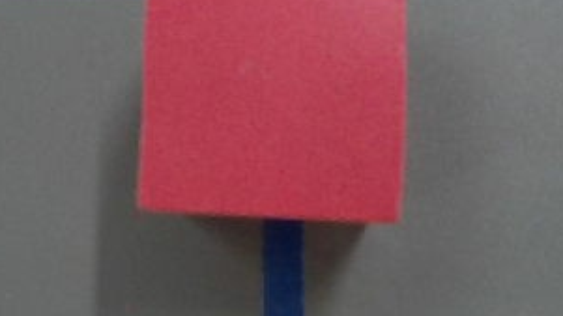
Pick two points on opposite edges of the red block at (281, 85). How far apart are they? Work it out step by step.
Actual size: about 5.0 cm
Edges: (145, 80), (404, 91)
Size in pixels = sqrt((404 - 145)^2 + (91 - 80)^2) = 259 px
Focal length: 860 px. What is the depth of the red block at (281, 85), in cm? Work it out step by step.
Depth = focal length * actual size / size in pixels = 860 * 5.0 / 259 = 16.6 cm
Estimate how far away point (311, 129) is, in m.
0.165
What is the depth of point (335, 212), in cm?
16.3
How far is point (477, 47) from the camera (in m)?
0.213
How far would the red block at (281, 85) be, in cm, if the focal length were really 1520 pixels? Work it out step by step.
Depth = focal length * actual size / size in pixels = 1520 * 5.0 / 259 = 29.3 cm
